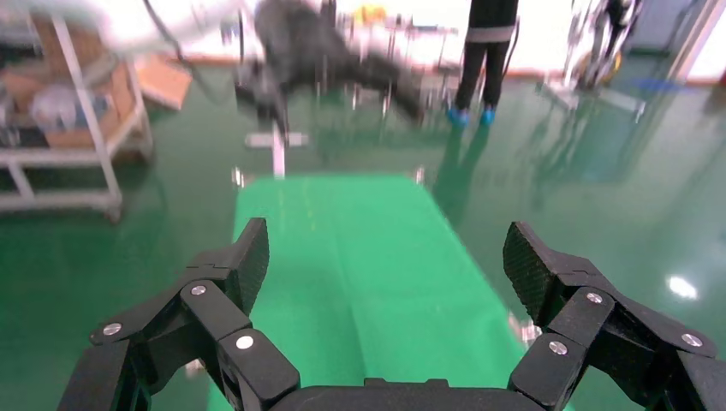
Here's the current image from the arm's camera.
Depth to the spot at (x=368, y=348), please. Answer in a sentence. Measured from the camera, the spot at (x=368, y=348) is 69.9 centimetres away.
